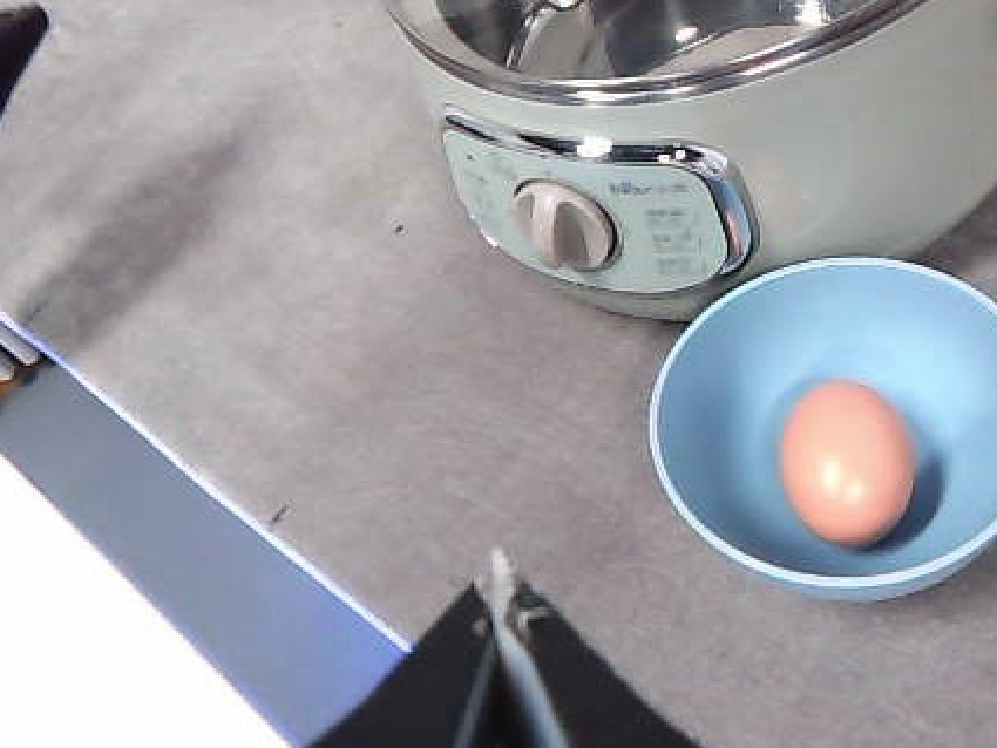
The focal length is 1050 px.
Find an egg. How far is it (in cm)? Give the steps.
Position in the image: (848, 458)
Edges: (848, 381), (848, 547)
Size in the image = 547 - 381 = 166 px
Physical size ≈ 5.6 cm
Distance from the camera = focal length × physical size / size in the image = 1050 × 5.6 / 166 = 35.4 cm
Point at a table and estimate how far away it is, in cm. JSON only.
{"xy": [275, 291], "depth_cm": 52.0}
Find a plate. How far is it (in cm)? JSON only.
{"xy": [719, 463], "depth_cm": 37.1}
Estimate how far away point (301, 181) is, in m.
0.558
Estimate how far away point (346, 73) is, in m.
0.597
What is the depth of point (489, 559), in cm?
40.5
